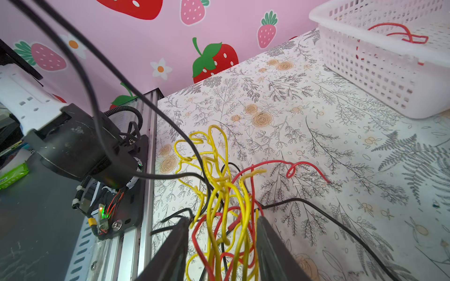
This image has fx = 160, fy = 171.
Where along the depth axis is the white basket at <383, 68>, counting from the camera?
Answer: Around 21.6cm.
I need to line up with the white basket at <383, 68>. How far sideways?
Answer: Right: 22.4cm.
